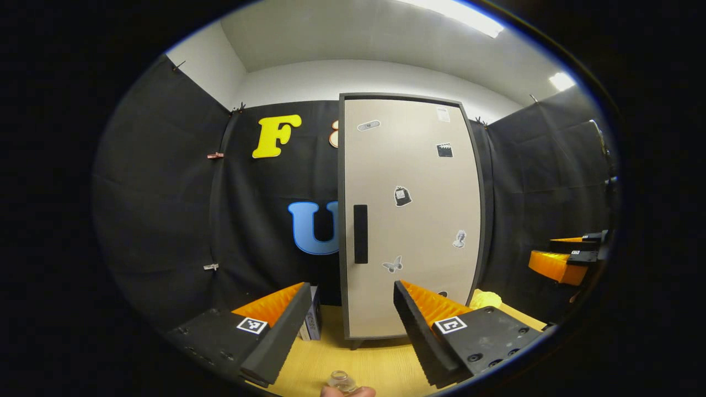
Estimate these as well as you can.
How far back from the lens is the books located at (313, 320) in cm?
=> around 47.5 centimetres
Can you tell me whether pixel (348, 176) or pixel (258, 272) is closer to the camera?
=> pixel (348, 176)
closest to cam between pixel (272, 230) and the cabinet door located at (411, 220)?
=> the cabinet door located at (411, 220)
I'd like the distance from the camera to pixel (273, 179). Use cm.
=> around 86.8 centimetres
